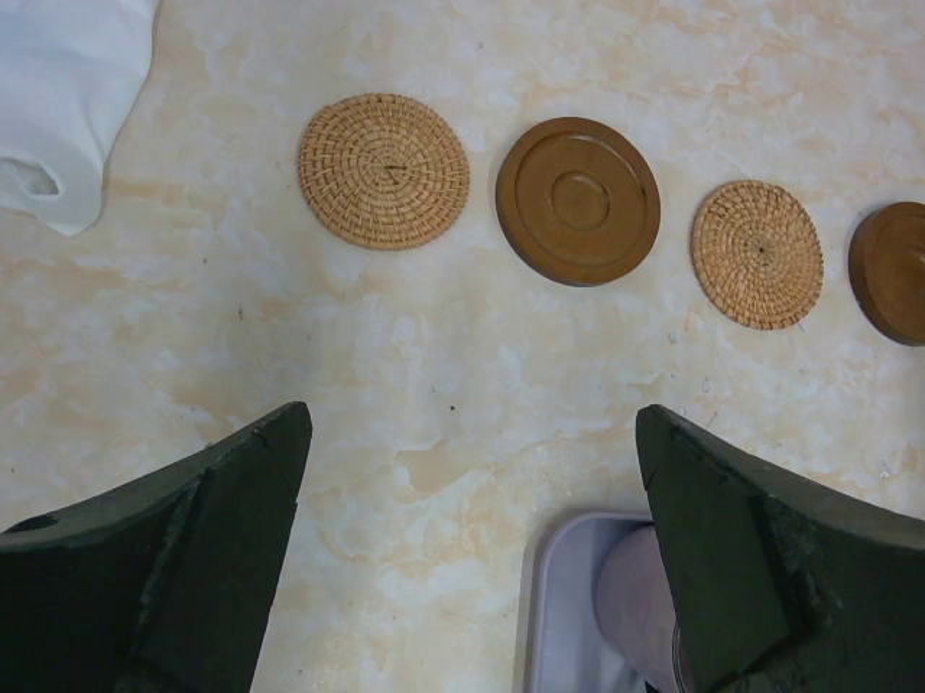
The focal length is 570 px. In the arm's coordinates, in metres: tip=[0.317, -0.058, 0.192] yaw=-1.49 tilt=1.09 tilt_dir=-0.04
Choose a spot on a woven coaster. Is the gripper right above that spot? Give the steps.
Woven coaster: pixel (383, 166)
Where the gripper would land: (404, 443)
Gap right in the picture ≈ -0.018 m
Gap up in the picture ≈ 0.159 m
Picture right, in the arm's axes = (cos(yaw), sin(yaw)) = (cos(-1.49), sin(-1.49)) = (0.081, -0.997)
Picture up, in the arm's axes = (-sin(yaw), cos(yaw)) = (0.997, 0.081)
Move = gap right × picture right + gap up × picture up = -0.018 × (0.081, -0.997) + 0.159 × (0.997, 0.081) = (0.157, 0.031) m
Target = tip + move = (0.317, -0.058) + (0.157, 0.031) = (0.474, -0.027) m
Distance to move = √(0.157² + 0.031²) = 0.160 m
Lined up (within 0.02 m)? 0.160 ≥ 0.02, so no
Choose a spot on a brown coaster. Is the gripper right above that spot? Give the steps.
Brown coaster: pixel (575, 191)
Where the gripper would land: (404, 443)
Gap right in the picture ≈ 0.103 m
Gap up in the picture ≈ 0.158 m
Picture right, in the arm's axes = (cos(yaw), sin(yaw)) = (cos(-1.49), sin(-1.49)) = (0.081, -0.997)
Picture up, in the arm's axes = (-sin(yaw), cos(yaw)) = (0.997, 0.081)
Move = gap right × picture right + gap up × picture up = 0.103 × (0.081, -0.997) + 0.158 × (0.997, 0.081) = (0.166, -0.090) m
Target = tip + move = (0.317, -0.058) + (0.166, -0.090) = (0.483, -0.148) m
Distance to move = √(0.166² + (-0.090)²) = 0.189 m
Lined up (within 0.02 m)? 0.189 ≥ 0.02, so no
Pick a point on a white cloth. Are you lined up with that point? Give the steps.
White cloth: pixel (75, 57)
Where the gripper would land: (404, 443)
Gap right in the picture ≈ -0.178 m
Gap up in the picture ≈ 0.192 m
Picture right, in the arm's axes = (cos(yaw), sin(yaw)) = (cos(-1.49), sin(-1.49)) = (0.081, -0.997)
Picture up, in the arm's axes = (-sin(yaw), cos(yaw)) = (0.997, 0.081)
Move = gap right × picture right + gap up × picture up = -0.178 × (0.081, -0.997) + 0.192 × (0.997, 0.081) = (0.177, 0.193) m
Target = tip + move = (0.317, -0.058) + (0.177, 0.193) = (0.494, 0.135) m
Distance to move = √(0.177² + 0.193²) = 0.262 m
Lined up (within 0.02 m)? 0.262 ≥ 0.02, so no
